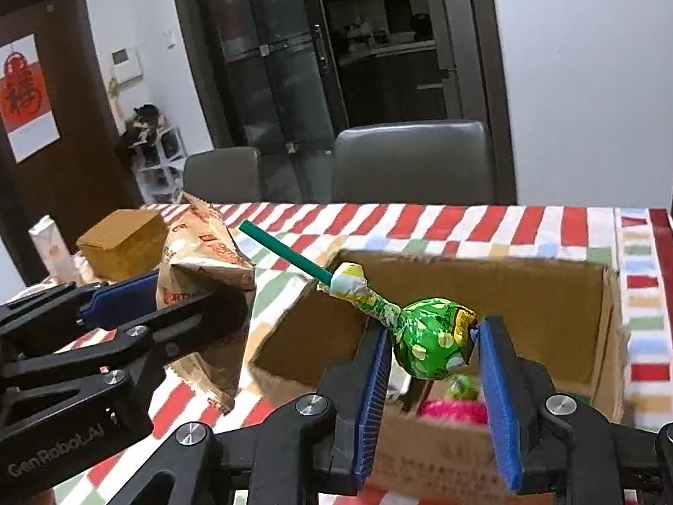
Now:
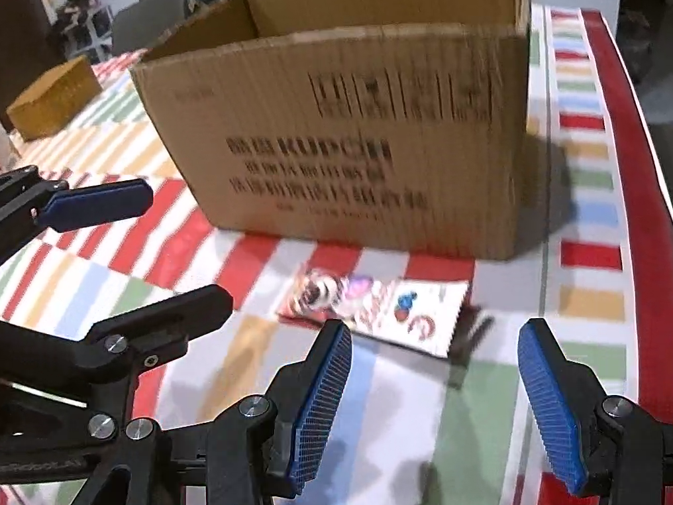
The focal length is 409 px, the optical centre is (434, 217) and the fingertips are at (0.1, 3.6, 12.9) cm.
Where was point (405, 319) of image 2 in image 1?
out of view
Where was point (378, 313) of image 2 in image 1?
out of view
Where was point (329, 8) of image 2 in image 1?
[426, 290]
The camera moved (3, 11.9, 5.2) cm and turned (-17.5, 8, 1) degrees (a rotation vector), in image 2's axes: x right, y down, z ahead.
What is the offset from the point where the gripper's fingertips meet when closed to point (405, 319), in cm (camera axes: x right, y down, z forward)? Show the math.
Same point in image 1: out of view, so can't triangulate
Depth by eye ≈ 20.1 cm
Right of the camera = (x - centre x) · depth / focal length = (405 - 434) · 20.1 / 409 = -1.4 cm
Down from the camera = (y - centre y) · depth / focal length = (319 - 217) · 20.1 / 409 = 5.0 cm
From the fingertips = (right, down, depth) - fingertips = (-1.4, 5.0, 20.1) - (0.1, 3.6, 12.9) = (-1.5, 1.4, 7.2) cm
Would closing now pinch that exact spot? no
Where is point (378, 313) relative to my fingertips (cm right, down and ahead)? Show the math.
Same point in image 1: out of view, so can't triangulate
Depth by eye ≈ 20.9 cm
Right of the camera = (x - centre x) · depth / focal length = (378 - 434) · 20.9 / 409 = -2.9 cm
Down from the camera = (y - centre y) · depth / focal length = (313 - 217) · 20.9 / 409 = 4.9 cm
From the fingertips = (right, down, depth) - fingertips = (-2.9, 4.9, 20.9) - (0.1, 3.6, 12.9) = (-3.0, 1.3, 8.0) cm
Would closing now pinch that exact spot? no
